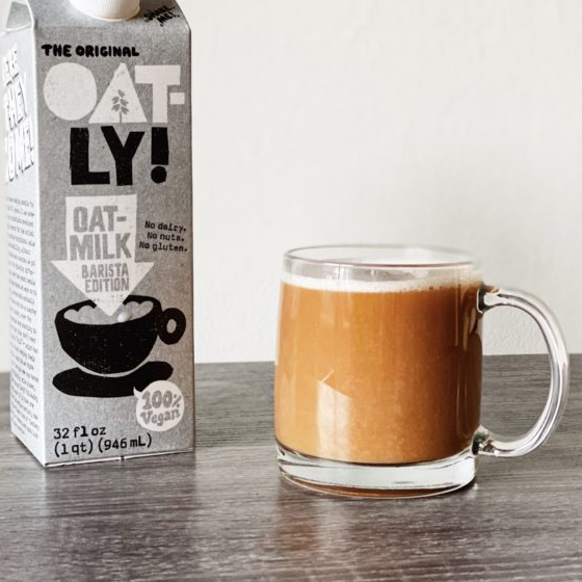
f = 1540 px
For the mug rim at (x=381, y=249) versus the mug base at (x=377, y=476), closer to the camera is the mug base.
The surface at (x=37, y=320) has a depth from the camera of 67.7 centimetres.
The oatly carton at (x=98, y=211) sits 67.6 centimetres from the camera.
From where the picture was taken, the glass mug at (x=392, y=370) is about 63.7 centimetres away.
